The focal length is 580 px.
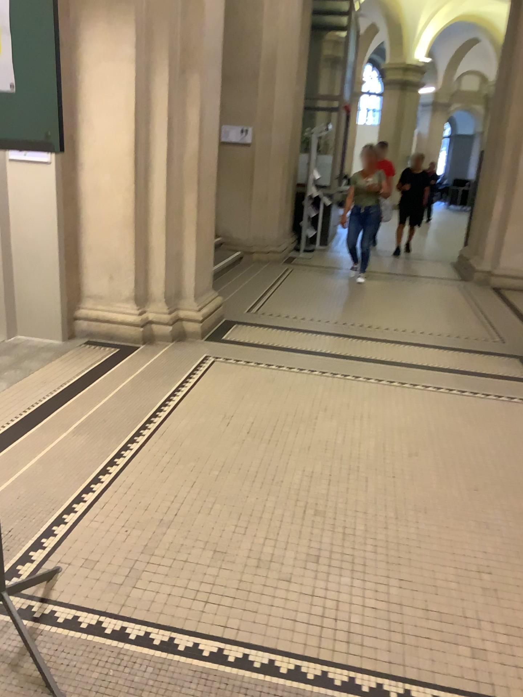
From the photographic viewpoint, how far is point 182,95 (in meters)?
4.28

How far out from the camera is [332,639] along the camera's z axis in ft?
6.05

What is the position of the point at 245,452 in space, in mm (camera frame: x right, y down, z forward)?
(-79, 571, 2975)

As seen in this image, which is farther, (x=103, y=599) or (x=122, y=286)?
(x=122, y=286)

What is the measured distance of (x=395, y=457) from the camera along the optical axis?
3035mm

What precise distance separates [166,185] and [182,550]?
9.68 ft

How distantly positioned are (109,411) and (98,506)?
957 millimetres

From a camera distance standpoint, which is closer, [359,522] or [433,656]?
[433,656]

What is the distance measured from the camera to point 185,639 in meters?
1.80

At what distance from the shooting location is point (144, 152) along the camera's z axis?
13.9 ft

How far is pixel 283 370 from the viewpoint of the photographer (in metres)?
4.18

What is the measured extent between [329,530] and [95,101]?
10.9 ft

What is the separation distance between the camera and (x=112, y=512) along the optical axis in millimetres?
2383

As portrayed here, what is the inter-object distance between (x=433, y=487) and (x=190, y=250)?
8.91 feet

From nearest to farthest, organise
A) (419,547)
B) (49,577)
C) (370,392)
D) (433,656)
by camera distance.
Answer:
(433,656) → (49,577) → (419,547) → (370,392)

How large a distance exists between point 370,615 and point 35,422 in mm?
2038

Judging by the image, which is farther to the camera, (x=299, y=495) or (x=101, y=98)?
(x=101, y=98)

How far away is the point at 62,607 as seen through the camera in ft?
6.19

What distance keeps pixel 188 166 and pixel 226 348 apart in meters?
1.44

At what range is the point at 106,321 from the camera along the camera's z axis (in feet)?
14.8

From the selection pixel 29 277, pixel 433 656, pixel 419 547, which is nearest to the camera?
pixel 433 656

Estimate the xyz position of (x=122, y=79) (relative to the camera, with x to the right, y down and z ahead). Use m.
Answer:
(-0.97, -1.84, 4.06)

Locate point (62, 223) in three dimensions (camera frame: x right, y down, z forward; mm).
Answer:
(-1451, -863, 4246)
